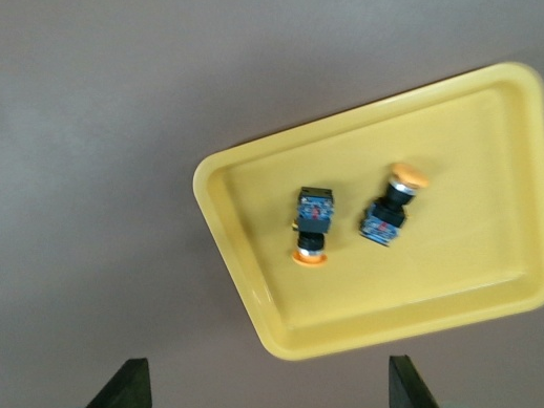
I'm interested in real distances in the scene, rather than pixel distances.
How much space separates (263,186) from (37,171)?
0.25 m

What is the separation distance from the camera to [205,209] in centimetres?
42.0

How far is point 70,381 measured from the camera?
57.5 cm

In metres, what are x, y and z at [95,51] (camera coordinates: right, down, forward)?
(-0.169, -0.146, 0.402)

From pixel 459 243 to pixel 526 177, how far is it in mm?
95

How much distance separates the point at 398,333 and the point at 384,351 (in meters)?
0.06

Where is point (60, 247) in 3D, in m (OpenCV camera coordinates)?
(-0.250, 0.051, 0.492)

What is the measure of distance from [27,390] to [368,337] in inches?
19.48

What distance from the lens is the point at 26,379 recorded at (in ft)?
1.92

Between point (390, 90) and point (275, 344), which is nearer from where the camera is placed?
point (390, 90)

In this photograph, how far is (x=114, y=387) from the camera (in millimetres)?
127

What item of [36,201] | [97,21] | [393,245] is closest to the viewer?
[97,21]

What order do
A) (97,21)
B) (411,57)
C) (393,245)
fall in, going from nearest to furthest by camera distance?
(411,57), (97,21), (393,245)

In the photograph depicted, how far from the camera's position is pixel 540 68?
1.155ft

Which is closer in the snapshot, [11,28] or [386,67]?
[386,67]

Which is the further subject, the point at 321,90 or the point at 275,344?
the point at 275,344

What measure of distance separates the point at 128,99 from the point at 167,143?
56mm

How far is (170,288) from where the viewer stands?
49.6 centimetres

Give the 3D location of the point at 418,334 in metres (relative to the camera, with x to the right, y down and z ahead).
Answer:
(0.165, 0.147, 0.444)

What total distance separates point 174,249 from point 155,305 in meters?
0.09

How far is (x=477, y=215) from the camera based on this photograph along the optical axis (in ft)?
1.36

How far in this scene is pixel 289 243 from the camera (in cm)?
45.4

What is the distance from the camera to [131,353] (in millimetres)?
542
